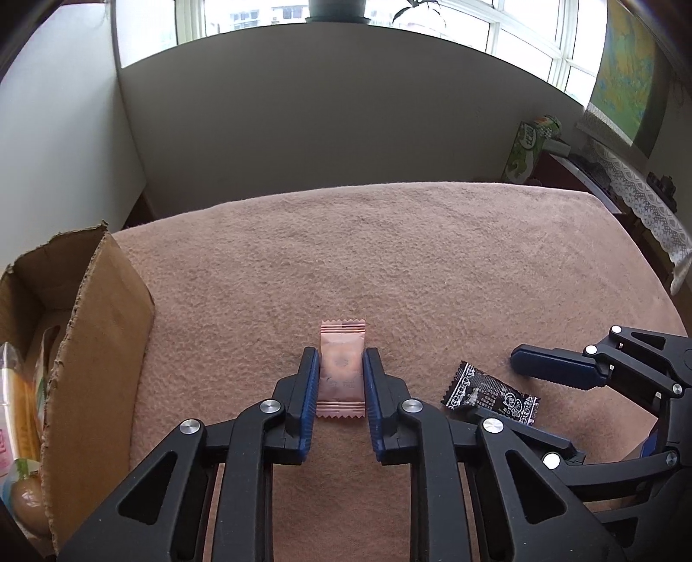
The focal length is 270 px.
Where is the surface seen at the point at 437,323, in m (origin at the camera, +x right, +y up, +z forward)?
(0.054, -0.020, 0.141)

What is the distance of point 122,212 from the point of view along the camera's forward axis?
39.8cm

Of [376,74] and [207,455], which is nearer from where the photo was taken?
[207,455]

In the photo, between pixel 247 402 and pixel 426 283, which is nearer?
pixel 247 402

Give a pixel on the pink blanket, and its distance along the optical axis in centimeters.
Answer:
[389, 260], 16.9 centimeters

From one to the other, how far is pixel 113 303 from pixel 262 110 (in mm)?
556

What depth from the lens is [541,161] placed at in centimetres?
59.5

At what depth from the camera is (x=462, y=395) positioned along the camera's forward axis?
0.111m

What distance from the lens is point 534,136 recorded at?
1.884 ft

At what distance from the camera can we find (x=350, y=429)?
10.6 centimetres

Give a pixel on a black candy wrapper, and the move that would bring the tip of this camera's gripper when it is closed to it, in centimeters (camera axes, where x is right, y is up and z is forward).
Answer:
(491, 391), offset (7.3, -1.6, -2.4)

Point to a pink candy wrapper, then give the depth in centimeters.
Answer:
[341,372], 11.7 centimeters

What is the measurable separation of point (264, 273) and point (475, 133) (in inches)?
31.16

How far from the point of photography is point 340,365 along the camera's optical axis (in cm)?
11.9

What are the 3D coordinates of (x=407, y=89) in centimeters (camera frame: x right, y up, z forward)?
(16.1, 48.0, 50.1)

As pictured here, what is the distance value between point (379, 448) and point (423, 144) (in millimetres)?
750

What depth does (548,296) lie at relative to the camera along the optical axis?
0.155m

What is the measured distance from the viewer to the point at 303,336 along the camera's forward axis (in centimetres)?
13.4

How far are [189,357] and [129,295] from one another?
0.047 m

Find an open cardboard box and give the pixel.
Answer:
[100, 329]

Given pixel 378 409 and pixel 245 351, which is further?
pixel 245 351
